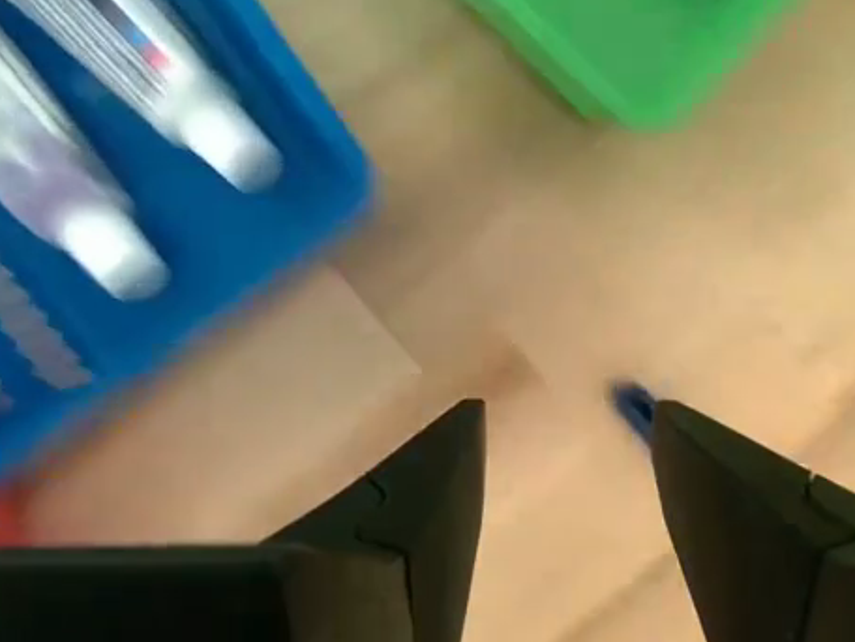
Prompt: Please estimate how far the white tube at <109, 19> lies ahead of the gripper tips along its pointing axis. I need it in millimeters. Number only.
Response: 69

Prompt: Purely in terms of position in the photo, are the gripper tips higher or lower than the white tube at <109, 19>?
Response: lower

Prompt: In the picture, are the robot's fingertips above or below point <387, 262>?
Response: below

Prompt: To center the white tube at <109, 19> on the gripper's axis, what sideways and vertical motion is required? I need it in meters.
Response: 0.112 left, 0.076 up

